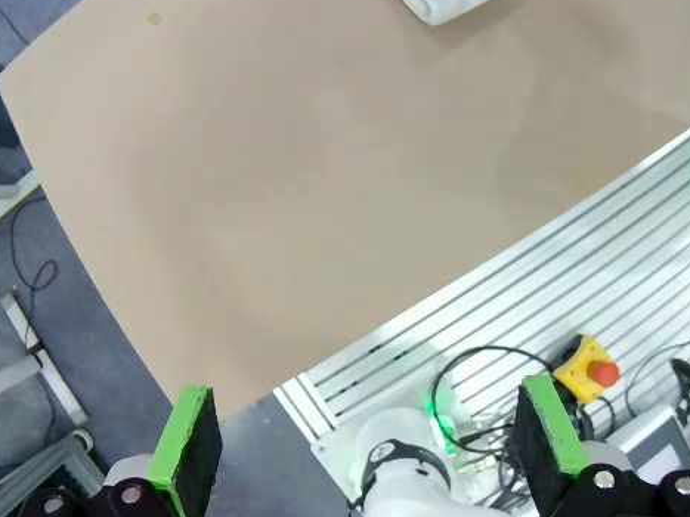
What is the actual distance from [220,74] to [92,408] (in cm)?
147.9

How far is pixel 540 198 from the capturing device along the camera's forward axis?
2.085 feet

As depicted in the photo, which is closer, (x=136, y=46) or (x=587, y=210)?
(x=136, y=46)

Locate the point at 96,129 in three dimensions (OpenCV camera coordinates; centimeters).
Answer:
(-33.4, -17.1, 65.3)

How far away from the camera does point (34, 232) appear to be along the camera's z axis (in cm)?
162.6

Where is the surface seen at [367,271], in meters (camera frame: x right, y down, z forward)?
(0.027, 0.015, 0.657)

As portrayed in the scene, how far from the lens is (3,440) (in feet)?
5.62

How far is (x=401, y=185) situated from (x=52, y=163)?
18.78 inches

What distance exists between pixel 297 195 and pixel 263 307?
0.482 ft

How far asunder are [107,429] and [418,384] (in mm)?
1352

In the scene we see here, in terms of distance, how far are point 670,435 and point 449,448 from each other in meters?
0.38

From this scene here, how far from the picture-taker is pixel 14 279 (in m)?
1.65

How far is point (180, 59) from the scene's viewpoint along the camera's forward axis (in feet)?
2.09

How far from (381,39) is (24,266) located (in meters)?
1.57

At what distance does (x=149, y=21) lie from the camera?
24.95 inches

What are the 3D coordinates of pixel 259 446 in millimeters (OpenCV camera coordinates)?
(-280, 608, 1650)

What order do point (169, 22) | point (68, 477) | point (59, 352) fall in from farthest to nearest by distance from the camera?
point (59, 352) → point (68, 477) → point (169, 22)

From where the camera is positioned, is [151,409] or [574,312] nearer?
[574,312]

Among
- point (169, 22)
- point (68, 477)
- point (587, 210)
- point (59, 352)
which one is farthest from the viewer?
point (59, 352)

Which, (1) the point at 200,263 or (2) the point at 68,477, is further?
(2) the point at 68,477

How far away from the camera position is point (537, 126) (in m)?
0.63

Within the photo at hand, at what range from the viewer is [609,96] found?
61.5 centimetres

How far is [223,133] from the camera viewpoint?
64.6cm
